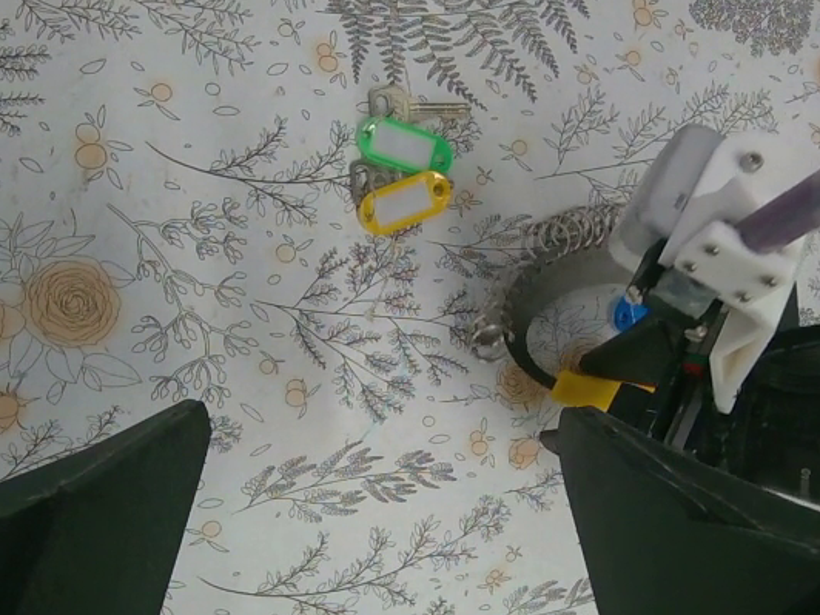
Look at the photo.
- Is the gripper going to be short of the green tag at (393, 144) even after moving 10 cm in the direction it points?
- yes
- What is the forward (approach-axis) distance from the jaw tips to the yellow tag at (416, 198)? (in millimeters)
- 162 mm
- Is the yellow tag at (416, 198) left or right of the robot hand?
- right
